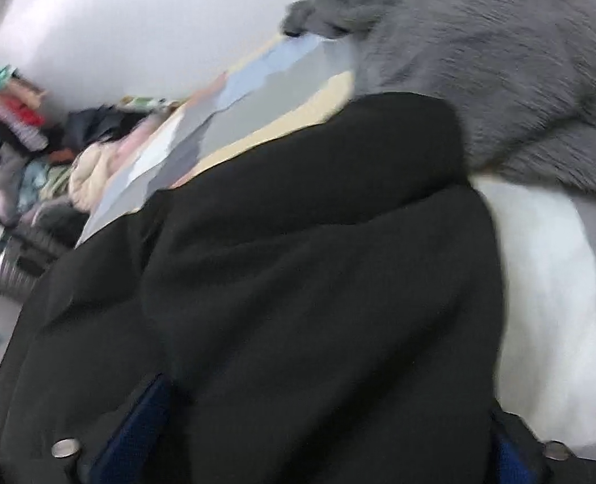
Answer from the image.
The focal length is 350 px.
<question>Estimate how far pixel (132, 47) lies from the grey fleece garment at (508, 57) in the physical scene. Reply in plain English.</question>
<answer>Best guess: 191.0 centimeters.</answer>
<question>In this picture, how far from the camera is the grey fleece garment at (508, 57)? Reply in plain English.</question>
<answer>15.3 centimeters from the camera.</answer>
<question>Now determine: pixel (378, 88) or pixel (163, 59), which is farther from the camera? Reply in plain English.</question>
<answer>Pixel (163, 59) is deeper.</answer>
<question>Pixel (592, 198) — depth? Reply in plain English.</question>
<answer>Looks like 14.8 centimeters.</answer>
